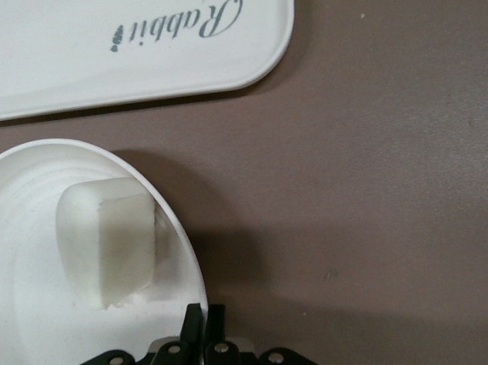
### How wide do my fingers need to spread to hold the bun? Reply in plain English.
The width of the bun is 5.6 centimeters.

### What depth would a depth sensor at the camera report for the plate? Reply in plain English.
The distance between the lens and the plate is 23.1 centimeters.

